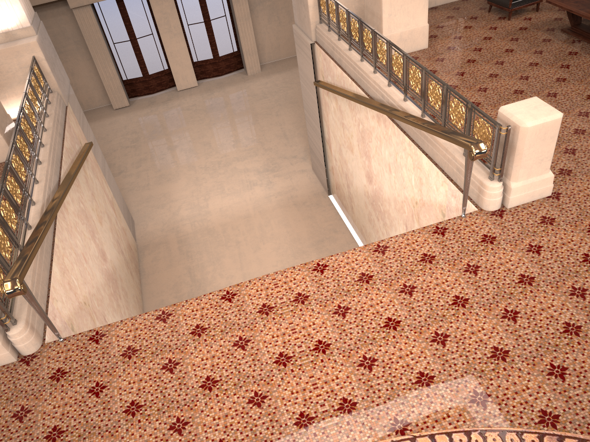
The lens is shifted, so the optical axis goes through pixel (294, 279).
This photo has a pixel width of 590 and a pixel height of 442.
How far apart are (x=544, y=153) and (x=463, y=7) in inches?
205

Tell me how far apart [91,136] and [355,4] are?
16.2ft

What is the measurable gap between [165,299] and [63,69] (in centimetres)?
407

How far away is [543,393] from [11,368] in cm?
399

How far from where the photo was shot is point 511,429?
3161mm

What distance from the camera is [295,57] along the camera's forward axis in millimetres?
15437

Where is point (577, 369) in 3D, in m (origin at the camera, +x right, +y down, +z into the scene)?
(1.88, 0.60, 3.38)

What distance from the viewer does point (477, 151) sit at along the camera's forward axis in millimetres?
4006

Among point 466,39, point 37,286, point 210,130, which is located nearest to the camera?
point 37,286

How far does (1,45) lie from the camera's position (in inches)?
282

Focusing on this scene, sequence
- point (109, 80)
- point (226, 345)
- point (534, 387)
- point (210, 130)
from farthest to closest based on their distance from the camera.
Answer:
point (109, 80) > point (210, 130) > point (226, 345) > point (534, 387)

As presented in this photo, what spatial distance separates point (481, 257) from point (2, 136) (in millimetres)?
6016

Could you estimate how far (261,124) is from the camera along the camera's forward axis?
12724 mm

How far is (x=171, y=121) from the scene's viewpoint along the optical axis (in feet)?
44.5

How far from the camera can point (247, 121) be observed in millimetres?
12964

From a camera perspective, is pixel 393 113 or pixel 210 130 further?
pixel 210 130

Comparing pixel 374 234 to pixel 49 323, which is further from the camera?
pixel 374 234

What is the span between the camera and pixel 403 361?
3614 millimetres

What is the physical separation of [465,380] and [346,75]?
5.12 metres

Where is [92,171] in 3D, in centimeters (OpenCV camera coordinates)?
(-320, -170, 803)

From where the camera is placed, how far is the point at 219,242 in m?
9.64

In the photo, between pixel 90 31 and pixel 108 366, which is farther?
pixel 90 31

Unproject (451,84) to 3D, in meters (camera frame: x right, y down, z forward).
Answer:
(1.99, -2.48, 6.46)
